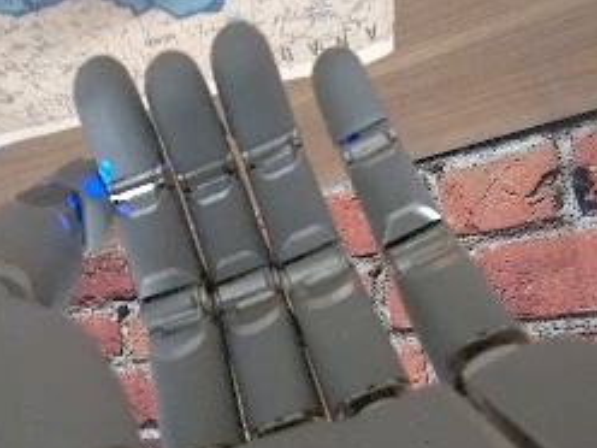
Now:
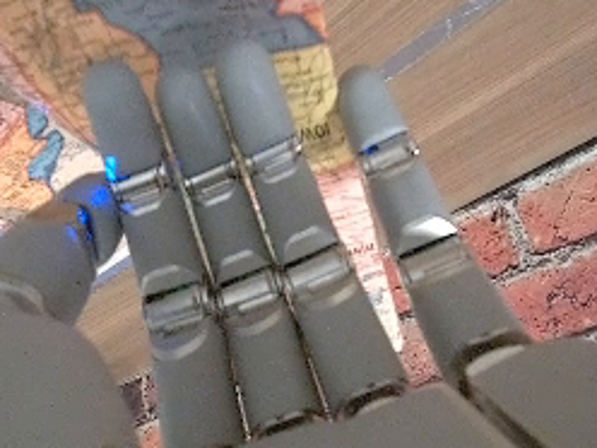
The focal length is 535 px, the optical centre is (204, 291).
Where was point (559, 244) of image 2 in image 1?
[470, 231]
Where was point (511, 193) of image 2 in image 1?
[438, 166]
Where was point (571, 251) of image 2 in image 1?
[479, 241]
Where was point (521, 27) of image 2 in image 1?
out of view
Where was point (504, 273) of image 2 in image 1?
hidden
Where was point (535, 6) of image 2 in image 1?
out of view
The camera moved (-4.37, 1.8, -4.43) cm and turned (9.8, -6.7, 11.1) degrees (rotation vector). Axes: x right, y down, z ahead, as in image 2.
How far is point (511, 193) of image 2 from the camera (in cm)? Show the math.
In image 1: (438, 166)
Lens distortion: small, but non-square pixels can throw off triangulation
Estimated depth ≈ 49.6 cm
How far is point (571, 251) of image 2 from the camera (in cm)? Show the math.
In image 1: (479, 241)
Lens distortion: small
With the camera's turn undone = (479, 241) rotated by (-9.8, 6.7, -11.1) degrees = (553, 270)
Disparity in y = 270 − 251 = 19 px
Pixels from centre = 270 − 291 = -21 px
Depth = (focal length × move down − pixels from centre × move ahead) / disparity = (535 × 1.8 − (-21) × (-4.43)) / 19 = (963 − 93.03) / 19 = 869.97 / 19 = 45.8 cm
